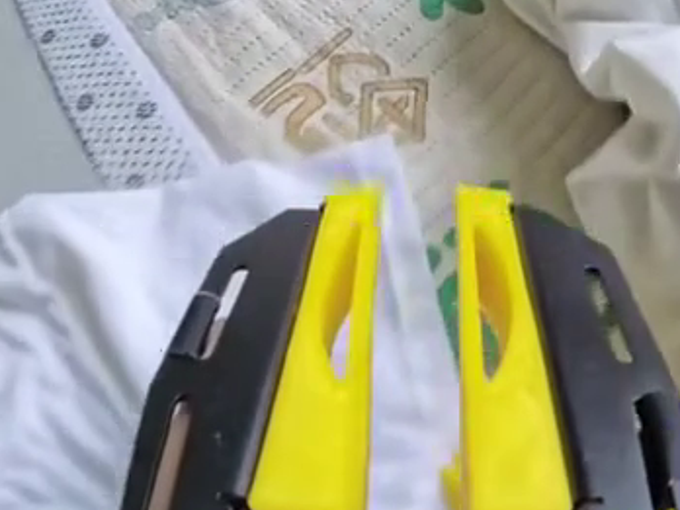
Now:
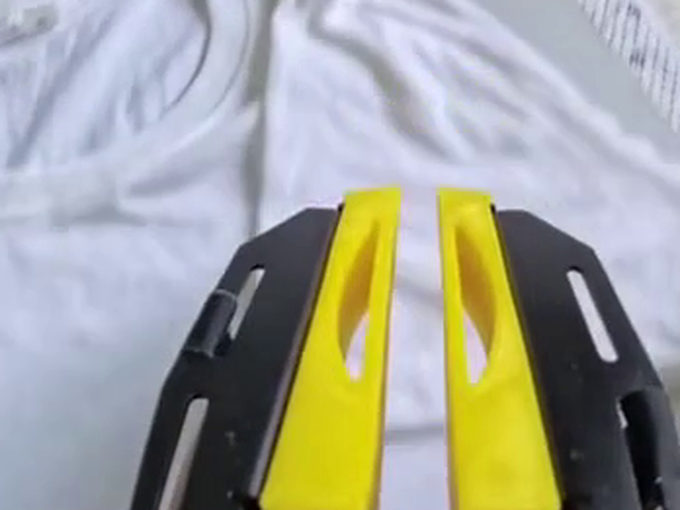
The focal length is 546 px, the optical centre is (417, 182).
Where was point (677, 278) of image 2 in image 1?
out of view
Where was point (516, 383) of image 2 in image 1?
moved
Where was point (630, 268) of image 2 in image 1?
out of view
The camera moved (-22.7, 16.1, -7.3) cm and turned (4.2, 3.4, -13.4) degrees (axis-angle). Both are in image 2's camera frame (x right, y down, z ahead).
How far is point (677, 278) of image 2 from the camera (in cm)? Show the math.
Same point in image 1: out of view, so can't triangulate
Depth by eye: about 24.1 cm
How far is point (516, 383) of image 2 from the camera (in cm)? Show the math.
Same point in image 1: it moved, so can't triangulate
Depth by eye: about 7.7 cm
